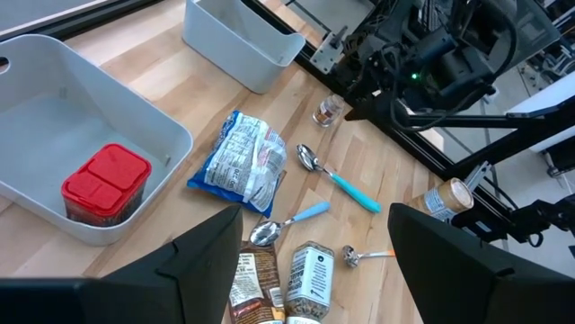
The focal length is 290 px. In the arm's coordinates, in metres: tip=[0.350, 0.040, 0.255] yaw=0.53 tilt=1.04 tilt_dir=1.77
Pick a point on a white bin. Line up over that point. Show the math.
White bin: at (70, 112)
Where the gripper would land: (174, 310)
Error right in the image ≈ -0.169 m
Error up in the image ≈ 0.201 m
Image right, in the arm's axes = (cos(yaw), sin(yaw)) = (cos(0.53), sin(0.53)) = (0.863, 0.506)
Image up, in the arm's axes = (-sin(yaw), cos(yaw)) = (-0.506, 0.863)
Move = error right * image right + error up * image up = -0.169 * (0.863, 0.506) + 0.201 * (-0.506, 0.863) = (-0.248, 0.088) m
Target = tip + move = (0.350, 0.040) + (-0.248, 0.088) = (0.102, 0.128) m
Length of the move = sqrt((-0.248)^2 + 0.088^2) = 0.263 m
Lined up already (within 0.02 m)? 0.263 >= 0.02, so no
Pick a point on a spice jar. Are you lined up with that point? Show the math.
Spice jar: at (308, 297)
Where the gripper would land: (174, 310)
Error right in the image ≈ 0.140 m
Error up in the image ≈ 0.020 m
Image right, in the arm's axes = (cos(yaw), sin(yaw)) = (cos(0.53), sin(0.53)) = (0.863, 0.506)
Image up, in the arm's axes = (-sin(yaw), cos(yaw)) = (-0.506, 0.863)
Move = error right * image right + error up * image up = 0.140 * (0.863, 0.506) + 0.020 * (-0.506, 0.863) = (0.111, 0.088) m
Target = tip + move = (0.350, 0.040) + (0.111, 0.088) = (0.461, 0.128) m
Length of the move = sqrt(0.111^2 + 0.088^2) = 0.142 m
Lined up (within 0.02 m)? 0.142 >= 0.02, so no
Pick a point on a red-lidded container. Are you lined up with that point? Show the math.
Red-lidded container: at (102, 189)
Where the gripper would land: (174, 310)
Error right in the image ≈ -0.094 m
Error up in the image ≈ 0.077 m
Image right, in the arm's axes = (cos(yaw), sin(yaw)) = (cos(0.53), sin(0.53)) = (0.863, 0.506)
Image up, in the arm's axes = (-sin(yaw), cos(yaw)) = (-0.506, 0.863)
Move = error right * image right + error up * image up = -0.094 * (0.863, 0.506) + 0.077 * (-0.506, 0.863) = (-0.120, 0.019) m
Target = tip + move = (0.350, 0.040) + (-0.120, 0.019) = (0.230, 0.059) m
Length of the move = sqrt((-0.120)^2 + 0.019^2) = 0.121 m
Lined up (within 0.02 m)? 0.121 >= 0.02, so no
